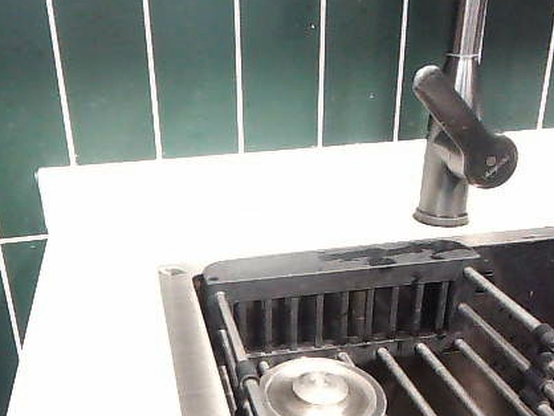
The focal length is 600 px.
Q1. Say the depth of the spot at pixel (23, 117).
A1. 50.8 cm from the camera.

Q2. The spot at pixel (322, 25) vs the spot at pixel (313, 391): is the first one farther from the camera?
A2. Yes

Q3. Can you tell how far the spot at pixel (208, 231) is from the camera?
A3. Around 53.9 cm.

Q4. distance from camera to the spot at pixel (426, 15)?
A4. That's 57.3 cm.

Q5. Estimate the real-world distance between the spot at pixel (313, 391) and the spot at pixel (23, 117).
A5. ~33.3 cm

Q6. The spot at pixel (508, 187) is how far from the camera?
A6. Roughly 64.5 cm.

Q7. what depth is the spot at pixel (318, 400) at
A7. Estimated at 39.0 cm.

